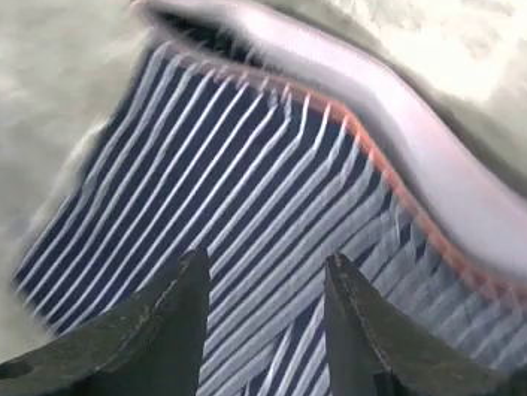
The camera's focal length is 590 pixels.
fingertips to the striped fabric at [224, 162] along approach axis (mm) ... 63
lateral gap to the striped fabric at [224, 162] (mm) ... 17 to the left
